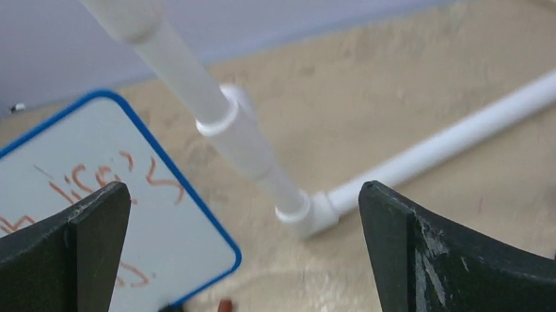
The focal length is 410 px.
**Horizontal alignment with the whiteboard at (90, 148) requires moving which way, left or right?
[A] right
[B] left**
[B]

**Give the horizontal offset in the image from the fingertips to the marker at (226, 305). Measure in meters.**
Left 0.020 m

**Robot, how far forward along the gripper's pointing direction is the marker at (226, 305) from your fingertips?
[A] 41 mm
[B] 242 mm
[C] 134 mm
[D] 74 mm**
[D]

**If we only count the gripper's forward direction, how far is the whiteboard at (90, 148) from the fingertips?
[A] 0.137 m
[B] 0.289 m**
[A]

